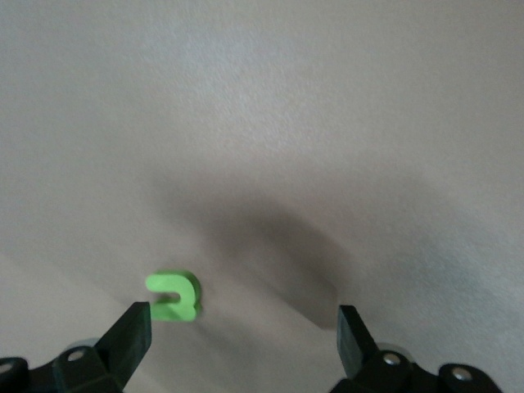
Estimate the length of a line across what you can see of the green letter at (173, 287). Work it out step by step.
Real size ≈ 2.6 cm
Edges: (173, 270), (173, 320)
Size in the image = 320 - 270 = 50 px
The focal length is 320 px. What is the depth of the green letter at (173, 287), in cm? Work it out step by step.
Distance = focal length × real size / size in the image = 320 × 2.6 / 50 = 16.6 cm
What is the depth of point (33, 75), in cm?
15.5
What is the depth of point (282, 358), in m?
0.161
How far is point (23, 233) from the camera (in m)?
0.166
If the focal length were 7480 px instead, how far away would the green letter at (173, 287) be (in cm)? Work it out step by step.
Distance = focal length × real size / size in the image = 7480 × 2.6 / 50 = 389.0 cm
